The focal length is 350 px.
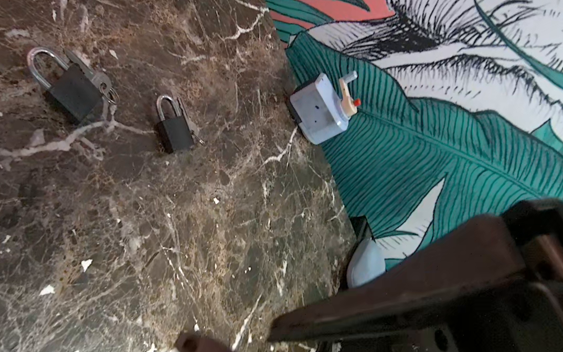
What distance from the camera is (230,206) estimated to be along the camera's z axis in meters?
0.372

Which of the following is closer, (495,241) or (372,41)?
(495,241)

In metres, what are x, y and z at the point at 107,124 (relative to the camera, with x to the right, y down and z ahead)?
(-0.137, -0.038, 0.264)

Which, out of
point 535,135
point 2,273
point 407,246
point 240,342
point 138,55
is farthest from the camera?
point 407,246

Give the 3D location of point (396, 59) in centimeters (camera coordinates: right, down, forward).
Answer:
(18.7, -18.2, 61.6)

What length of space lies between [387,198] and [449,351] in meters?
0.584

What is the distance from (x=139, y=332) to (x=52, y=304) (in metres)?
0.067

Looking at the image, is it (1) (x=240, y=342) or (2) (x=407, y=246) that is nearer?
(1) (x=240, y=342)

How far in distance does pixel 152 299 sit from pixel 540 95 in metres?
0.600

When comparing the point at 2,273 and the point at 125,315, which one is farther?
the point at 125,315

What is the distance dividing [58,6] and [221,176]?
19.8 centimetres

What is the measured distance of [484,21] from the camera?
1.827 ft

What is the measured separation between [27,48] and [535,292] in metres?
0.292

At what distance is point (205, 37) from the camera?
0.409 metres

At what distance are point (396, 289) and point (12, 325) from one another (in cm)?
20.1

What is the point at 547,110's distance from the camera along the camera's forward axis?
1.869 ft

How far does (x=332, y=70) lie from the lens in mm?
659

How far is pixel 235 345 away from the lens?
0.329 metres

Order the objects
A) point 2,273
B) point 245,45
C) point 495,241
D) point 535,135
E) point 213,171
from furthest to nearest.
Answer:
point 535,135, point 245,45, point 213,171, point 2,273, point 495,241

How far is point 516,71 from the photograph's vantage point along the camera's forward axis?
566mm

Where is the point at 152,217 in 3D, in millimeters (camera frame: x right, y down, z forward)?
(-107, 32, 281)

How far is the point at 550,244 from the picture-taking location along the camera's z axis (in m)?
0.123

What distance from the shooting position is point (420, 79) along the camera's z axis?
61.4 cm
